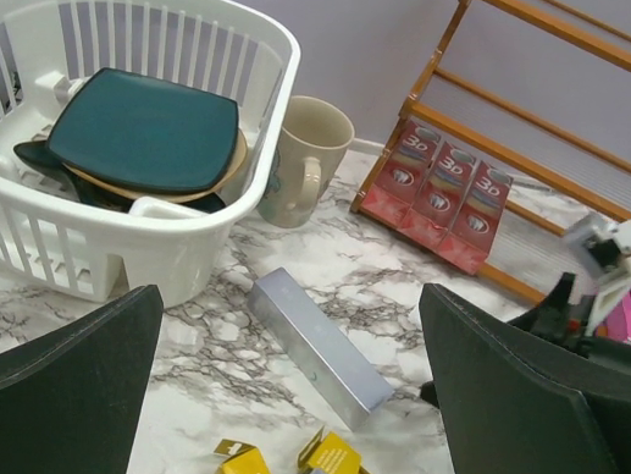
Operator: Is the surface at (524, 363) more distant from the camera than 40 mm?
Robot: yes
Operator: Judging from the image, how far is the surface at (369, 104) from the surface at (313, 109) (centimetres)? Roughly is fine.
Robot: Estimated: 21 cm.
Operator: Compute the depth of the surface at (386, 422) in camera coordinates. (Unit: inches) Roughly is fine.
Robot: Looks like 19 in.
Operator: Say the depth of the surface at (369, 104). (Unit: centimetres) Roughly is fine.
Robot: It's roughly 74 cm from the lens.
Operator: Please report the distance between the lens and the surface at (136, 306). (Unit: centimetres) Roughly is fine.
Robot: It's 13 cm away.
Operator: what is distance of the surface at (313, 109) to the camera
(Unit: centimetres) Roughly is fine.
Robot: The camera is 56 cm from the surface at (313, 109).
